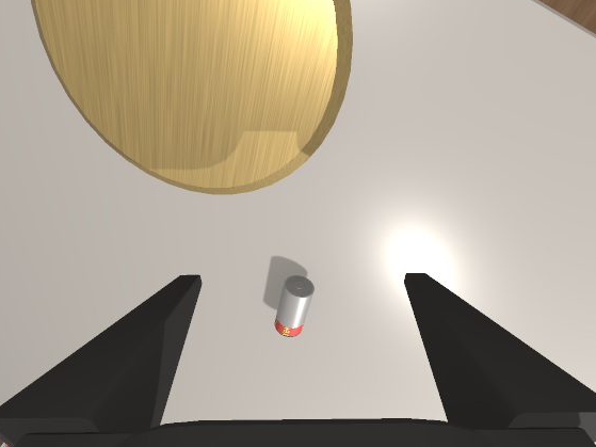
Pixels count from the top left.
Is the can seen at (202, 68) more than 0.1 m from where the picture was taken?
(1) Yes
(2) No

(2)

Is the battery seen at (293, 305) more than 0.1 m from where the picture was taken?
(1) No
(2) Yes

(2)

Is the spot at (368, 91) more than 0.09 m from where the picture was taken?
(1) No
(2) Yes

(2)

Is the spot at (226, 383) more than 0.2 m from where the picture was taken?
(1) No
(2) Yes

(2)

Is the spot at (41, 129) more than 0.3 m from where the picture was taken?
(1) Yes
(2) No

(2)

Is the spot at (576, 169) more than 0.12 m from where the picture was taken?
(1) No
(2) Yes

(2)

